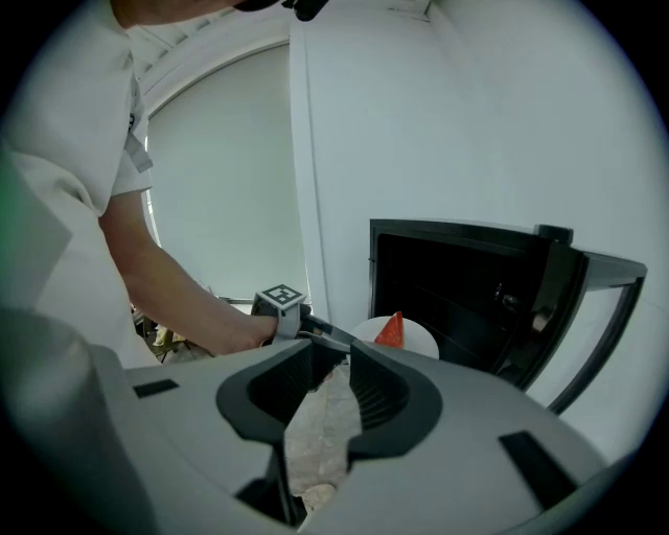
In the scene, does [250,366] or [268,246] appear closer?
[250,366]

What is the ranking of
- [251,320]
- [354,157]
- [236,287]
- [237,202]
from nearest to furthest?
[251,320]
[354,157]
[237,202]
[236,287]

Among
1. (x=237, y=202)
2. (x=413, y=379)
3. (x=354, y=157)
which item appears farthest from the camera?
(x=237, y=202)

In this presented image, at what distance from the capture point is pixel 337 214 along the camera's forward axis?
764 mm

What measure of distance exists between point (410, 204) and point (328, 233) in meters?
0.438

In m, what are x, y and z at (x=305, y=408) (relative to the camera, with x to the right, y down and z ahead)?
(-0.181, 0.886, 0.777)

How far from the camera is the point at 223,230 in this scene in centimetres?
100.1

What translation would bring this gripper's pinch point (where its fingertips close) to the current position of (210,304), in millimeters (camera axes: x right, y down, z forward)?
(-169, 2, 81)

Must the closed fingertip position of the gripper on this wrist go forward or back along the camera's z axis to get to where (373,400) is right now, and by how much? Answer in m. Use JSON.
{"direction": "back", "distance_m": 0.030}

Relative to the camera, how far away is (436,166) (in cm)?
63.6

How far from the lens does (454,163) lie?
0.615 m

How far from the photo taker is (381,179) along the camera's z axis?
0.691 metres

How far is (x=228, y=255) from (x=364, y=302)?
3.392 ft

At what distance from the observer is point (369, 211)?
74.6 centimetres

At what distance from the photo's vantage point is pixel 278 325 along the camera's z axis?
20.6 cm

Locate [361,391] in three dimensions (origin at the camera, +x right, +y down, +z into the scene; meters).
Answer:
(0.018, 0.086, 0.091)

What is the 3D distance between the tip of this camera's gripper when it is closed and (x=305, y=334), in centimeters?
13.6

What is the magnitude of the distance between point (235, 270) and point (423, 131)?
4.899 feet

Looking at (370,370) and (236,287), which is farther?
(236,287)

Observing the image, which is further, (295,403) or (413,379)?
(295,403)

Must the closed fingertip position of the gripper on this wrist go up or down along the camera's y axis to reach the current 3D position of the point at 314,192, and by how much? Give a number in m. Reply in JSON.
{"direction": "up", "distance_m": 0.413}

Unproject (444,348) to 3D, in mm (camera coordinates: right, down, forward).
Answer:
(388, 294, 456)

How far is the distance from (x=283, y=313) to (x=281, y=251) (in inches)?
34.39

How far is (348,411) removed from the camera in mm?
756

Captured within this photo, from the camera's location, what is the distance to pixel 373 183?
70.1 centimetres

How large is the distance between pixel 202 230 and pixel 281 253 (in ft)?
2.312

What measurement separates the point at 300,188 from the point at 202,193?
0.856m
